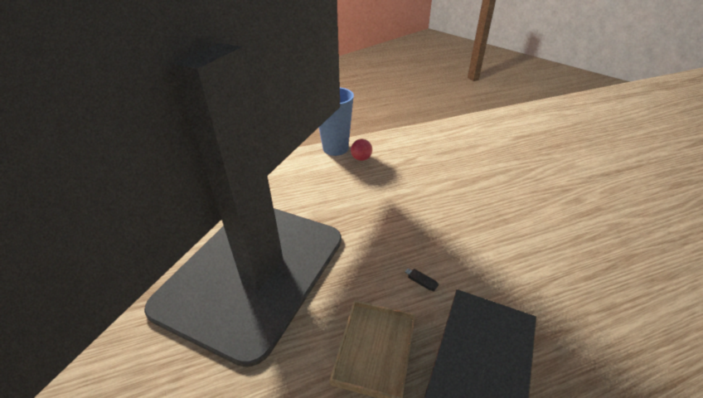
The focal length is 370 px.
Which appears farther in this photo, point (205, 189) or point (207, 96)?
point (205, 189)

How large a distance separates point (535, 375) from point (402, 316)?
0.473 feet

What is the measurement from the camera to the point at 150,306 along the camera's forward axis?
434 millimetres

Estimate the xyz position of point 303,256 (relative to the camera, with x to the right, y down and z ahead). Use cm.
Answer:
(-6.4, 7.6, 49.0)

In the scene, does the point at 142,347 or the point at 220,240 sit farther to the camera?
the point at 220,240

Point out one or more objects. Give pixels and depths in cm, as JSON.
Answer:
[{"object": "plug", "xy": [422, 279], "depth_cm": 46.5}, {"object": "ball", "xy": [361, 149], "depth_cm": 65.2}, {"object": "monitor", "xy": [155, 172], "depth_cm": 29.8}, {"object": "cup", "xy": [338, 126], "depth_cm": 64.8}]

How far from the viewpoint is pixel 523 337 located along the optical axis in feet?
1.08

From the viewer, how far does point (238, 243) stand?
0.40 metres

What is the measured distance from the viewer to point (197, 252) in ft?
1.63

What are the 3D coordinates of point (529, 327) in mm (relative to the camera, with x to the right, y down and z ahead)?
(162, 117, 339)

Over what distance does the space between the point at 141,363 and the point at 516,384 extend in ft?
1.20

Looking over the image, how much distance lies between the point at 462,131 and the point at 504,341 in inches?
20.17

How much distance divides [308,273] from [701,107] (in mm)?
958

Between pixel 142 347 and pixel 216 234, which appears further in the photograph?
pixel 216 234

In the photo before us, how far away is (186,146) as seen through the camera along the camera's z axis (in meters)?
0.32

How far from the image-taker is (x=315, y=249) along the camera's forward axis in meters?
0.50

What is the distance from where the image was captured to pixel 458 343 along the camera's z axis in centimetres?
32.7

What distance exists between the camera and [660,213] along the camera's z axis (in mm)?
563
